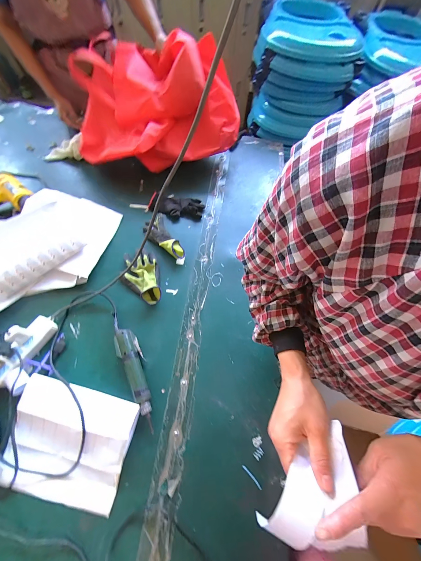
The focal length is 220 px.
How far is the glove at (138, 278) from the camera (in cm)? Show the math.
Opposite edges: (146, 253), (146, 303)
Real span across the view ≈ 15.1 cm
Span in pixels = 303 - 253 = 50 px
Distance = focal length × real span / span in pixels = 220 × 15.1 / 50 = 66.4 cm
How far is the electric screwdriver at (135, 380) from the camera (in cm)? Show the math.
Opposite edges: (118, 328), (153, 432)
Real span across the view ≈ 27.6 cm
Span in pixels = √((153 - 118)² + (432 - 328)²) = 110 px
Distance = focal length × real span / span in pixels = 220 × 27.6 / 110 = 55.2 cm
